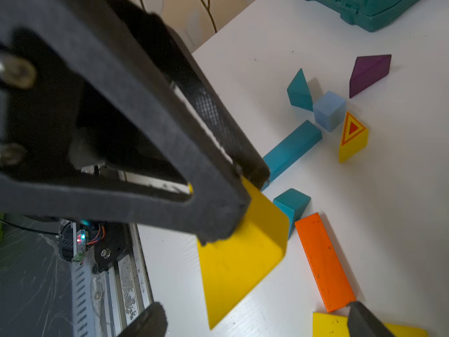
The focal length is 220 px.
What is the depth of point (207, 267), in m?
0.081
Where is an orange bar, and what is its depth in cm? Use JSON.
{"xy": [323, 260], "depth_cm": 22.5}
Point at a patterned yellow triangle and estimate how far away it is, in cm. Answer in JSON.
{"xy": [352, 135], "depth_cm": 25.3}
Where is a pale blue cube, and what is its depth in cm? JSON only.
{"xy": [330, 110], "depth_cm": 27.7}
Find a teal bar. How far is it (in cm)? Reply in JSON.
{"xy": [292, 149], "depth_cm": 29.0}
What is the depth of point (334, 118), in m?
0.281
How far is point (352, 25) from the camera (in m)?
0.357
